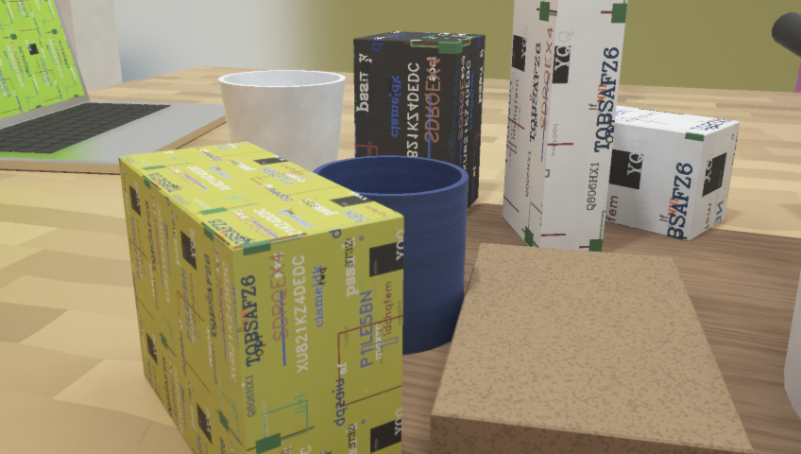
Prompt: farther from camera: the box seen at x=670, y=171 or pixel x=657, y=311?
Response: The box seen at x=670, y=171.

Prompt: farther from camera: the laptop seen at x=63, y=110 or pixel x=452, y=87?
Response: The laptop seen at x=63, y=110.

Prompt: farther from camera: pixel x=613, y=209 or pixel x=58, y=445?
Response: Pixel x=613, y=209.

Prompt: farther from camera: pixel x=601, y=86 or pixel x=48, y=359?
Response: Pixel x=601, y=86.

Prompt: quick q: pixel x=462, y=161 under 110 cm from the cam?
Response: Yes.

